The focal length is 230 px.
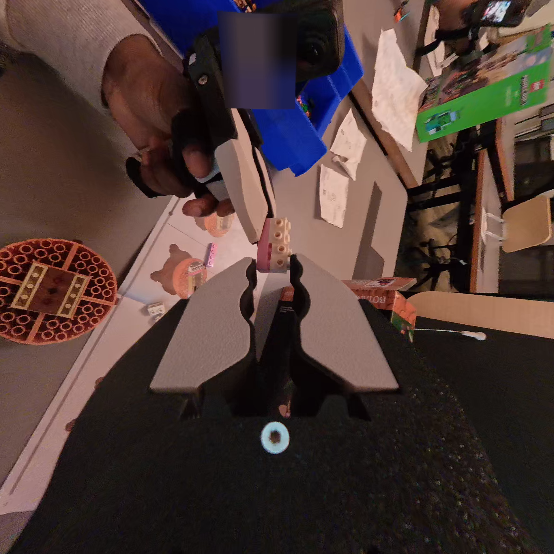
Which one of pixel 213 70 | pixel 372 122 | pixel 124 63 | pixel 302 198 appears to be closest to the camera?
pixel 213 70

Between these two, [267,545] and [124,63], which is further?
[124,63]

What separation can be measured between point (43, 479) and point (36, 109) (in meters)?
0.337

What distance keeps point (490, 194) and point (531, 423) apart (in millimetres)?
2189

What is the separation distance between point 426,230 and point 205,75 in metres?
3.194

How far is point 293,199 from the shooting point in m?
0.422

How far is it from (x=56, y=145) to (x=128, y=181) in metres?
0.061

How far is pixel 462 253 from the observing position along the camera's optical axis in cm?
163.7

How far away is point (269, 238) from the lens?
0.447ft

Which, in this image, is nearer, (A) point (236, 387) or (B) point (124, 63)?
(A) point (236, 387)

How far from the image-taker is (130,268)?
25.2 cm

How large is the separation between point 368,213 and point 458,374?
415mm

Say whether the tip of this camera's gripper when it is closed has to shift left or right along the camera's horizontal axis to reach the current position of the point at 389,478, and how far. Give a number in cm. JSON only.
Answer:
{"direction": "right", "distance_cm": 2.3}

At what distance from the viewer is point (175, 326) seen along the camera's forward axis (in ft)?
0.264

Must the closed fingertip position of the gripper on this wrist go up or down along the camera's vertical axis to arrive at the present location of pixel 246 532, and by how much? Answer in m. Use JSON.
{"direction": "down", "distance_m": 0.052}

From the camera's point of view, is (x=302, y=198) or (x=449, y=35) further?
(x=449, y=35)

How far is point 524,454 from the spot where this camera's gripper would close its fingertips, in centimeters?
34.0

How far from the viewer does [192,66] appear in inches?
5.24

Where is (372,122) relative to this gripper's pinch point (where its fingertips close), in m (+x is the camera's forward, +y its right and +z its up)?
(0.437, 0.241, 0.376)

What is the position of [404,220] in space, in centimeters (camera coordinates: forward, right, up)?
(234.8, 129.3, 57.0)

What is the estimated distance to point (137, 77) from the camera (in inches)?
6.16

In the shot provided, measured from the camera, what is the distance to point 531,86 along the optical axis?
0.537 meters

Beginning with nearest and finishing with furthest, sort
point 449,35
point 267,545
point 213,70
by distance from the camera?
point 267,545 < point 213,70 < point 449,35

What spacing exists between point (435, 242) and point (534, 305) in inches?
119.06

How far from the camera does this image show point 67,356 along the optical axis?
223 mm

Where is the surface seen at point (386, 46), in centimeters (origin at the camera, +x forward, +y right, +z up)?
(51.0, 24.0, 50.5)

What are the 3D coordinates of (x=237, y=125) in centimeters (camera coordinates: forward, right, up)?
(13.7, -2.3, 9.0)
